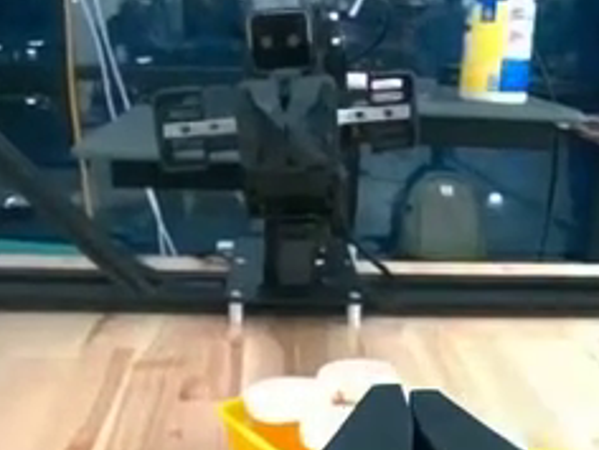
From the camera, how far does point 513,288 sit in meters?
0.806

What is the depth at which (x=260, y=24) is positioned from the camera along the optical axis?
1.901 ft

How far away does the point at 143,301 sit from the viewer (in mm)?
754

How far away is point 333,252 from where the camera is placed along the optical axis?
77.7 cm

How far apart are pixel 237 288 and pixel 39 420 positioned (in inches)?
9.93

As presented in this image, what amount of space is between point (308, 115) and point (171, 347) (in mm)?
241

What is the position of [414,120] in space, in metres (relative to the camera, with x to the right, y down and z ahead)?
(0.082, -0.072, 0.580)

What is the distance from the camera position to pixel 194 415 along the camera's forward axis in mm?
554

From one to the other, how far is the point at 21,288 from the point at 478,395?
0.423 meters

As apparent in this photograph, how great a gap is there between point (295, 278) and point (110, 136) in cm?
75.0

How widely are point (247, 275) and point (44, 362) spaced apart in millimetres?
218

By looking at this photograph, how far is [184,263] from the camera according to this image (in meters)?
0.885

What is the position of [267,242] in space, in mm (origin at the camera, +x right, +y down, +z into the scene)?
(-28, 17, 760)

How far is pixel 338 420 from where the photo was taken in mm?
410

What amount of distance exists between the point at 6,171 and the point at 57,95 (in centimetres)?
294.0

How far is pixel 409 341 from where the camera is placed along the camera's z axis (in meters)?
0.691

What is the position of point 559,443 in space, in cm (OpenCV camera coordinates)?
(17.1, 14.3, 52.5)

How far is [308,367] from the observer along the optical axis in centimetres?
64.0
